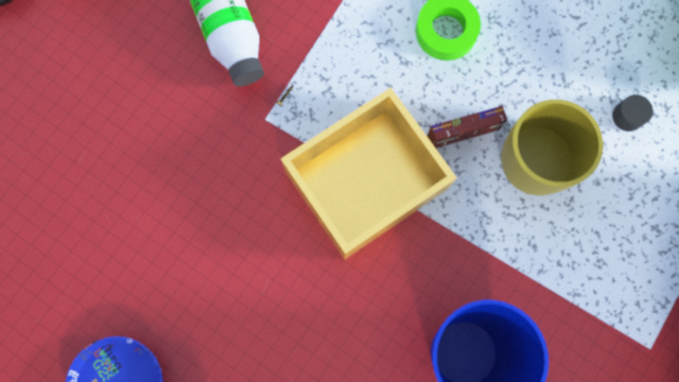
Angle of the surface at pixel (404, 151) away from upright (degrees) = 89°
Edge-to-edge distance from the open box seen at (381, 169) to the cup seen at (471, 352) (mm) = 91 millimeters
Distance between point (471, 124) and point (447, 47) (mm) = 83 millimeters
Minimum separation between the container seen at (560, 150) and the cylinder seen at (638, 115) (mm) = 45 millimeters
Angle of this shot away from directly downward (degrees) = 11°
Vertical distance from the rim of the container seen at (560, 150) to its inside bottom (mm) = 60 millimeters
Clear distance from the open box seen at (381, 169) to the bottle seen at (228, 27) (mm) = 83 millimeters
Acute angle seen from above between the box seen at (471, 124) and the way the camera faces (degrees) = 73°
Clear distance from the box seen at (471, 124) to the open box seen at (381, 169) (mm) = 9 millimeters
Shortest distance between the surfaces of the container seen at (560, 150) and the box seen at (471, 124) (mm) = 7 millimeters
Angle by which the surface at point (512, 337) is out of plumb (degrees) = 7°
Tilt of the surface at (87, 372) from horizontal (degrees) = 0°
